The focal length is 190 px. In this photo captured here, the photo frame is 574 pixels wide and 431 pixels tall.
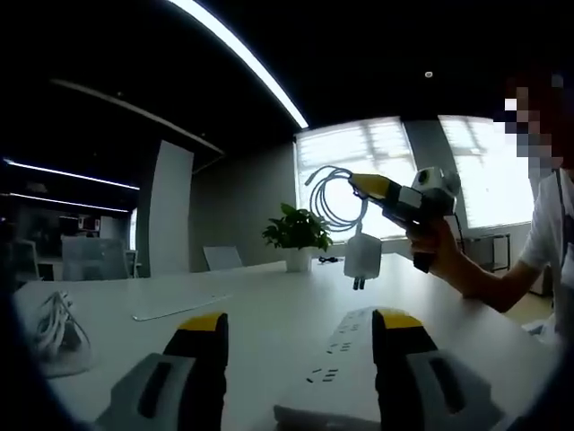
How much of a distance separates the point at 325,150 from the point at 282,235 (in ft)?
7.20

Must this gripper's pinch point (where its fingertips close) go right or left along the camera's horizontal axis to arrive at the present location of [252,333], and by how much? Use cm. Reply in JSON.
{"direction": "left", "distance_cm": 6.7}

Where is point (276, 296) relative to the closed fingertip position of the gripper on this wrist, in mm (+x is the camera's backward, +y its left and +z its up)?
(-373, 53, -141)

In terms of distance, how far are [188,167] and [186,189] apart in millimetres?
427

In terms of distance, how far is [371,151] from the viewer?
8.099 ft

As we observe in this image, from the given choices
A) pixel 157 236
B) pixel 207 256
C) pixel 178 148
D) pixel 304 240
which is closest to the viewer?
pixel 304 240

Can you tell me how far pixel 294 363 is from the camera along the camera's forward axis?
17.3 cm

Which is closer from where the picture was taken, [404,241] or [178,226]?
[404,241]

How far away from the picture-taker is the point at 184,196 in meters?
2.97

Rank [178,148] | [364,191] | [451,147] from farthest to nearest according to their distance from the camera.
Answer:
[178,148], [451,147], [364,191]

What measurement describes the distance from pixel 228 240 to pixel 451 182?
3.49 meters

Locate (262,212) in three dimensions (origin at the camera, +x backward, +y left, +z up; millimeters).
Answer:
(-3108, 573, 240)

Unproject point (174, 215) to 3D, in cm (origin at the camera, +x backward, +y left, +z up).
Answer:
(-275.1, 208.5, 18.6)

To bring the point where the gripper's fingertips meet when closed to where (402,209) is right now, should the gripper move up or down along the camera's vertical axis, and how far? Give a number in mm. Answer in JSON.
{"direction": "up", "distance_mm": 73}

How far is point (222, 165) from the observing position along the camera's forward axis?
3.65 metres

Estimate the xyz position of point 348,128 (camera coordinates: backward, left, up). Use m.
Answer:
(-2.641, -0.812, 1.545)

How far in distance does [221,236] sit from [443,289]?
11.781 feet

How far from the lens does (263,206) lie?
10.203ft

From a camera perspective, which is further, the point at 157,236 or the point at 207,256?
the point at 157,236

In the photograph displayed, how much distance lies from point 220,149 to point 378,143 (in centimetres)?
282.0

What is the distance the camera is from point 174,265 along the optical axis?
2661 mm

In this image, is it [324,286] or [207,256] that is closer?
[324,286]

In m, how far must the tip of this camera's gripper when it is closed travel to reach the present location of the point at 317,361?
0.12

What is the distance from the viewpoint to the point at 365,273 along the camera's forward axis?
19.4 centimetres

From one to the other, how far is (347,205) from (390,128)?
140.4 centimetres

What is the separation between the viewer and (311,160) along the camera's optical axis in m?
2.87

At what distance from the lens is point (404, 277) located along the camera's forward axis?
0.59m
